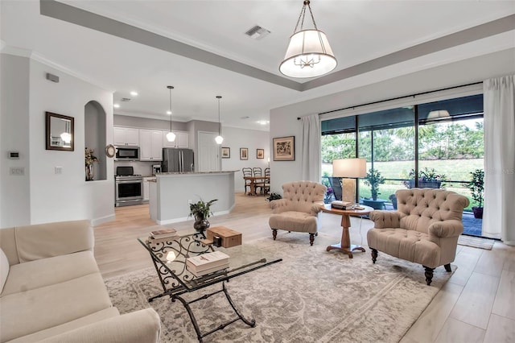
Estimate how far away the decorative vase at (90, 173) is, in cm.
509.6
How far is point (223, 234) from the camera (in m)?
2.287
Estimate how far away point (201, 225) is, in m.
2.582
